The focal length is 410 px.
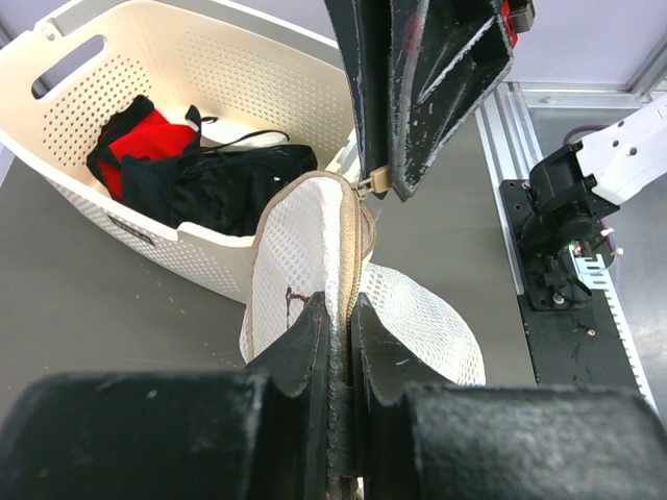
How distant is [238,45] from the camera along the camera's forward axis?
1.645 ft

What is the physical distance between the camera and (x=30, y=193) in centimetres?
56.5

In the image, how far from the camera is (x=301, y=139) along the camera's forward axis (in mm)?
576

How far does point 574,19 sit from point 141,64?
0.635 meters

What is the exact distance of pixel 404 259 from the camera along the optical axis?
21.08 inches

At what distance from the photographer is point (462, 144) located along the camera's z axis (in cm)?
63.5

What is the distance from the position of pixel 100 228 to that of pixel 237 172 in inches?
8.86

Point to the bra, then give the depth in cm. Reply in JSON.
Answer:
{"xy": [151, 141], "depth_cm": 52.9}

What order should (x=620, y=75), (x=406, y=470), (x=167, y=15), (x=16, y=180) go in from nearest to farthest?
(x=406, y=470)
(x=167, y=15)
(x=16, y=180)
(x=620, y=75)

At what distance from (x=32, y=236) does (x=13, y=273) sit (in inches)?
2.10

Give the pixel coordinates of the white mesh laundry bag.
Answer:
(417, 314)

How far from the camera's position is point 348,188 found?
15.7cm

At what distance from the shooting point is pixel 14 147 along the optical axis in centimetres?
38.1

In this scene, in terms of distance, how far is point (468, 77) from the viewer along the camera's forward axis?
0.588 ft

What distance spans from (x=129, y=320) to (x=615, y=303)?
60.1cm

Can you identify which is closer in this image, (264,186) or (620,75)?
(264,186)

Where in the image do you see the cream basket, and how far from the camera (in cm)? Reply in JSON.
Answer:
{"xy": [210, 63], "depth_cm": 54.9}

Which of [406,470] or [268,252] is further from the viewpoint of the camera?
[268,252]

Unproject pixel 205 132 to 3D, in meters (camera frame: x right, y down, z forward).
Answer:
(-0.179, -0.158, 0.545)

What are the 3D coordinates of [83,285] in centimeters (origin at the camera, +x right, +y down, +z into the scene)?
(-31.8, 4.4, 50.3)
